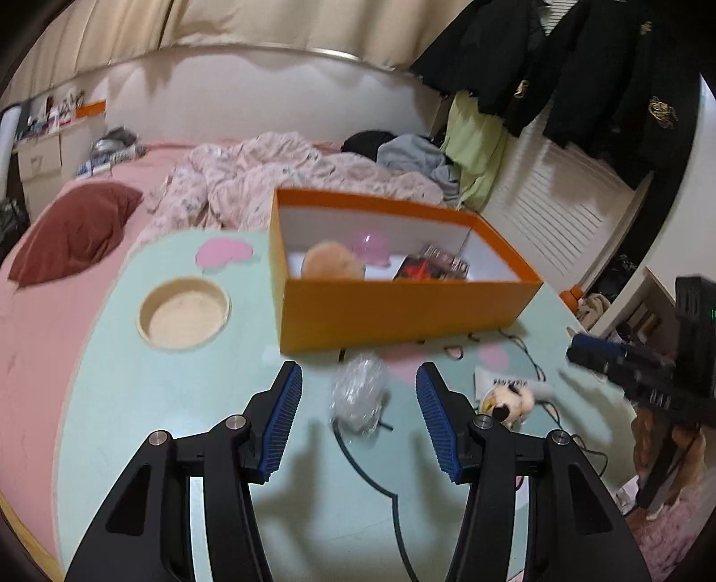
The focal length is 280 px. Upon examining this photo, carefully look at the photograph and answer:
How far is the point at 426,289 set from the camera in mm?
170

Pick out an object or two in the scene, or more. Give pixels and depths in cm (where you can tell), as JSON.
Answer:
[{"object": "orange box", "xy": [403, 309], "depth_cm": 18.1}, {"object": "clear plastic wrapper", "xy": [359, 394]}]

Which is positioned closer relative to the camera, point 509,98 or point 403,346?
point 403,346

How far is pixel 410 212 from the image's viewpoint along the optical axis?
27.6cm

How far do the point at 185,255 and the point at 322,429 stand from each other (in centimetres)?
20.1

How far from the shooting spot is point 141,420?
0.369 feet

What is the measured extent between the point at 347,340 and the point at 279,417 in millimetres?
108

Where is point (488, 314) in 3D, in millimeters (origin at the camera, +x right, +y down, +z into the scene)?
(117, 13, 225)

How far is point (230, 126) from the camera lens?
3.552 feet

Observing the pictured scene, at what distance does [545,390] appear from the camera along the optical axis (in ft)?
0.620

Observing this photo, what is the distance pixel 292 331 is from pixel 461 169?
3.867 feet

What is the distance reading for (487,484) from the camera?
50 millimetres

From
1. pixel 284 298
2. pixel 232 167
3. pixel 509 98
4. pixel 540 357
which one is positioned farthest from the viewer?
pixel 232 167

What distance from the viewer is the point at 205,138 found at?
42.57 inches

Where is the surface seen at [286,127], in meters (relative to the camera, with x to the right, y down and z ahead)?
(-0.362, -0.879, 1.177)

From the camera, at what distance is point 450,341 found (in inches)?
9.05

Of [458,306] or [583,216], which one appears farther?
[583,216]

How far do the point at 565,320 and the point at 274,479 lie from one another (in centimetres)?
41.1
